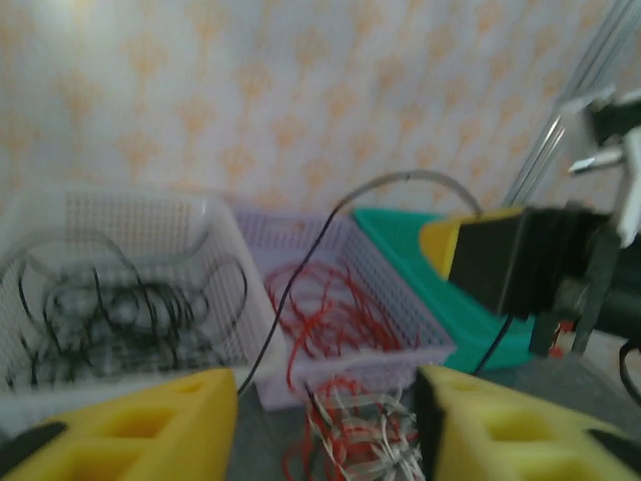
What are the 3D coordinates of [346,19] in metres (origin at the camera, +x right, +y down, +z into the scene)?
(0.043, -0.317, 0.559)

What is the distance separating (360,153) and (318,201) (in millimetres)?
112

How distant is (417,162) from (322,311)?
1.134 ft

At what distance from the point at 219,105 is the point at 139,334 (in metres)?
0.327

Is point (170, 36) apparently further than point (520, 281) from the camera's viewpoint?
Yes

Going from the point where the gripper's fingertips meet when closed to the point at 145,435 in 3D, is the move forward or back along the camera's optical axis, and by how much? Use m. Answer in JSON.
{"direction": "back", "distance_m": 0.020}

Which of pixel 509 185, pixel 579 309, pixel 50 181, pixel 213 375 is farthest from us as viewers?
pixel 509 185

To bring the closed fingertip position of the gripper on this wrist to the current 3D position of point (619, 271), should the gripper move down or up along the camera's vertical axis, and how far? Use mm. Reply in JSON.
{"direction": "up", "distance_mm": 21}

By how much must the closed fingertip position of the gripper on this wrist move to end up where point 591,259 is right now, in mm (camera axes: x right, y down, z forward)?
(119, -27, 77)

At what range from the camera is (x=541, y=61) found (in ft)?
2.354

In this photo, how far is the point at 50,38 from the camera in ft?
1.485

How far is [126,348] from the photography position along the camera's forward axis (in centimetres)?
44.0

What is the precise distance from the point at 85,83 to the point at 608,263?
1.847ft

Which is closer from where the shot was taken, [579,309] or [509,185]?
[579,309]

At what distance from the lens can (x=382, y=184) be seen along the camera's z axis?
74.6 centimetres

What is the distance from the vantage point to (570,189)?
0.789 meters

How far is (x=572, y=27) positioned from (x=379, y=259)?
54.6cm

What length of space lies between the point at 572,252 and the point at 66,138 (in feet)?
1.880

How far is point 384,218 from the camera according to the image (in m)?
0.764

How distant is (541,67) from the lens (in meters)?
0.725

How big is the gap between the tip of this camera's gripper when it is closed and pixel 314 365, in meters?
0.326

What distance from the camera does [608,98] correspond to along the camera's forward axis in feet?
0.588

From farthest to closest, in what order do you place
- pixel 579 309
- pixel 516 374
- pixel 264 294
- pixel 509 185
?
pixel 509 185
pixel 516 374
pixel 264 294
pixel 579 309

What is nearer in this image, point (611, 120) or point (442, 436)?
point (442, 436)

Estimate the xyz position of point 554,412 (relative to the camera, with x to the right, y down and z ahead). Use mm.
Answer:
(41, 30, 67)

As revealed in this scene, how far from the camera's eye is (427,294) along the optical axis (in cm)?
54.8

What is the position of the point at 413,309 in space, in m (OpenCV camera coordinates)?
(0.141, 0.098, 0.569)
